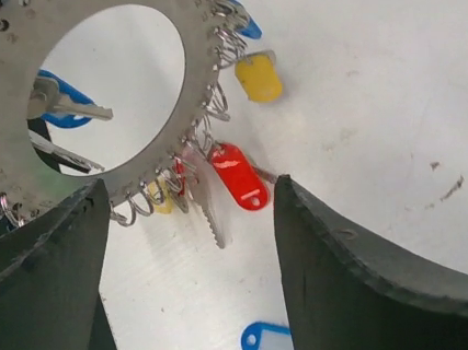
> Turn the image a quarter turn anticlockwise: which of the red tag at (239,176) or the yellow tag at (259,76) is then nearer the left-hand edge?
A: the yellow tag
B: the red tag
A
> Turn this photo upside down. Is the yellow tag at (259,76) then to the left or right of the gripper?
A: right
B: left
B
